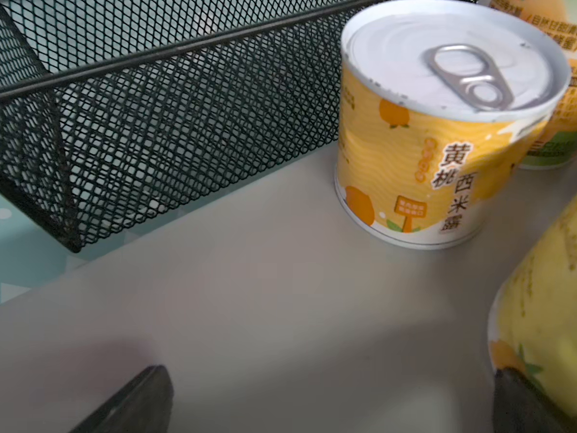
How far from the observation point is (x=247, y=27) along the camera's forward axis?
0.128 metres

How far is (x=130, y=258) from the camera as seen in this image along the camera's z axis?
139 mm

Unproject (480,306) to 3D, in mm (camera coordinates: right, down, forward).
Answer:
(70, 31, 111)

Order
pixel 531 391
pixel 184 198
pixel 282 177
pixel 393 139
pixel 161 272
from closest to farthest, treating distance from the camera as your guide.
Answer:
pixel 531 391
pixel 393 139
pixel 161 272
pixel 282 177
pixel 184 198

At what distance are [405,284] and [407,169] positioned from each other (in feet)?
0.140

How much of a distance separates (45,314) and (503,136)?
0.531 ft

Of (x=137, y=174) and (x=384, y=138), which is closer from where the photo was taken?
(x=384, y=138)

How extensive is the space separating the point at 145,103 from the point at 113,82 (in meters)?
0.014

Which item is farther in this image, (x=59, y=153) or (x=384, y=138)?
(x=59, y=153)

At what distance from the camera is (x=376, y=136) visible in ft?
0.336

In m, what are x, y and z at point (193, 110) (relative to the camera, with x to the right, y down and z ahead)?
(-0.040, -0.043, 0.144)

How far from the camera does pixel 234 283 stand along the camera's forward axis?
127 mm

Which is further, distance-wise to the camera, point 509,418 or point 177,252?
point 177,252

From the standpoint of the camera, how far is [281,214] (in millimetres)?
146

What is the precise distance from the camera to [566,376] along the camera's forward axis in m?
0.069

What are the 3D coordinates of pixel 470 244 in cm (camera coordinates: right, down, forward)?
(7.6, 1.1, 12.7)

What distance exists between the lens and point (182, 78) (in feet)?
0.446

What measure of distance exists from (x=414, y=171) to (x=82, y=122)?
0.397ft

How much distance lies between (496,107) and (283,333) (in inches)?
3.71

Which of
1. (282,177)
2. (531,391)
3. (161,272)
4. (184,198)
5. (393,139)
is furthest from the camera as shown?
(184,198)

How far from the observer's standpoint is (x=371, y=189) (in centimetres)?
12.0

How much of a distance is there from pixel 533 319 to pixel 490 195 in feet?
0.152

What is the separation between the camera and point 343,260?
129 mm
